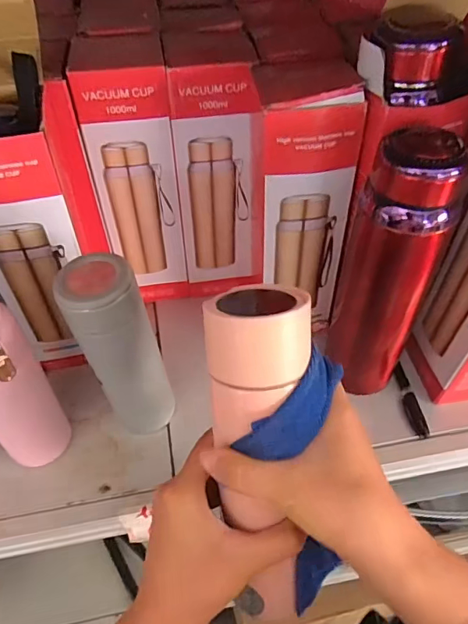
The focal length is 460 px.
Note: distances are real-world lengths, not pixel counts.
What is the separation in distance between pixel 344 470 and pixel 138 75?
0.37m

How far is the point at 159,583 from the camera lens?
283 millimetres

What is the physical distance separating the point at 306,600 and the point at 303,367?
19.0 cm

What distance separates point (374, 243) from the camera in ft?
1.29

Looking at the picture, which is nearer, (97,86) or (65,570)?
(97,86)

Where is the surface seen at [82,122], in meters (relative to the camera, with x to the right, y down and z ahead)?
(-0.142, -0.178, 0.434)

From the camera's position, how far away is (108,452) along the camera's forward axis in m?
0.49

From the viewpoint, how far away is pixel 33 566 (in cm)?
89.1

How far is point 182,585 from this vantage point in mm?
280

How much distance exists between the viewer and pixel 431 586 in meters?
0.24

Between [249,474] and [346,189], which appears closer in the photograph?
[249,474]

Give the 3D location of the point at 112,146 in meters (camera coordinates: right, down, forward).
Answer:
(-0.120, -0.164, 0.457)

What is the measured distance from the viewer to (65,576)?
91.3 centimetres

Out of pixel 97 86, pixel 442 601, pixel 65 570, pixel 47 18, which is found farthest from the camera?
pixel 65 570

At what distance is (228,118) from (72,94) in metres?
0.14

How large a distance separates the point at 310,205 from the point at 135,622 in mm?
355

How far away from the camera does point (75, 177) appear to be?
47.5 cm

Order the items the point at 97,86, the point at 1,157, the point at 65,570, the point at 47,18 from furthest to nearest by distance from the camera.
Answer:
1. the point at 65,570
2. the point at 47,18
3. the point at 97,86
4. the point at 1,157

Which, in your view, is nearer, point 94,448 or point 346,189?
point 346,189

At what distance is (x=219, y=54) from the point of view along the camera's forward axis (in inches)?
16.68

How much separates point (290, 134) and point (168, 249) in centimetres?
23.6

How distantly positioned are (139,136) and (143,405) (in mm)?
267

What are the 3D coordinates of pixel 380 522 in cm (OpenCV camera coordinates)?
(7.8, 11.2, 24.5)
